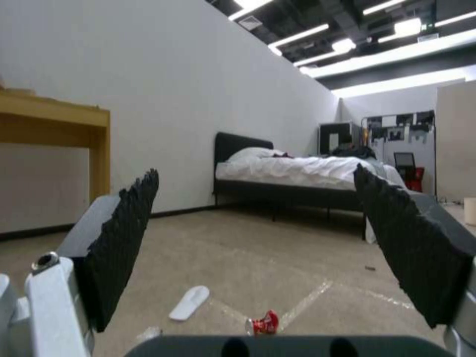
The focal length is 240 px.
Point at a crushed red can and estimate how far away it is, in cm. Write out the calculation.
Position in the image: (268, 324)
Edge pixels: (245, 323), (278, 321)
Span in pixels = √((278 - 245)² + (323 - 321)²) = 33 px
True span ≈ 12.4 cm
Distance from the camera = focal length · true span / span in pixels = 240 · 12.4 / 33 = 90.2 cm
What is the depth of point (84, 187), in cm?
217.3
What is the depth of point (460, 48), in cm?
636.8
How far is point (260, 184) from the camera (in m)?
2.85
